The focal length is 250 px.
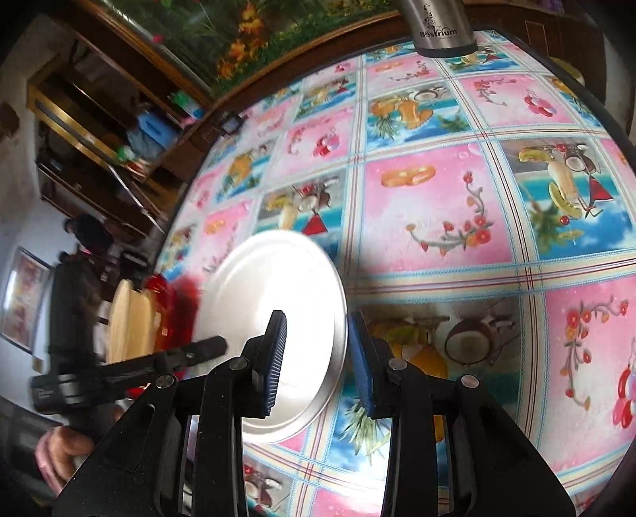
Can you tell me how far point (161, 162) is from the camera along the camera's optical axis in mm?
1455

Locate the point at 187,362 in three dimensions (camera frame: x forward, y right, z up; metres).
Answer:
(0.159, -0.099, -0.079)

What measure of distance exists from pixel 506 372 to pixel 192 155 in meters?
1.78

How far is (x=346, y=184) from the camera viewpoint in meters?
0.25

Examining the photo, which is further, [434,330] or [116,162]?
[116,162]

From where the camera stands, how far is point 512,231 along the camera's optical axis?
13.7 centimetres

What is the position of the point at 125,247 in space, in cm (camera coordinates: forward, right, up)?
(265.6, -261.8, 18.1)

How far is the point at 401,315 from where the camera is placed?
16.2 centimetres

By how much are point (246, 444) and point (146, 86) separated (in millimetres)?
1848

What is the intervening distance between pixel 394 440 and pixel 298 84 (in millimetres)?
645

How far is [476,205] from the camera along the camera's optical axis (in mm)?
161

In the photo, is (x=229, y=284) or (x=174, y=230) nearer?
(x=229, y=284)

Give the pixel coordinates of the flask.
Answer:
(441, 24)

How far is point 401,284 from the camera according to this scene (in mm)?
171

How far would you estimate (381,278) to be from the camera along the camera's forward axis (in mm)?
183

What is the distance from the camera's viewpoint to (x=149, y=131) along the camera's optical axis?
4.130ft

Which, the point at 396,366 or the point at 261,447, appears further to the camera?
the point at 261,447

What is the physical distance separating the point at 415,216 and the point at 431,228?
1.8 cm
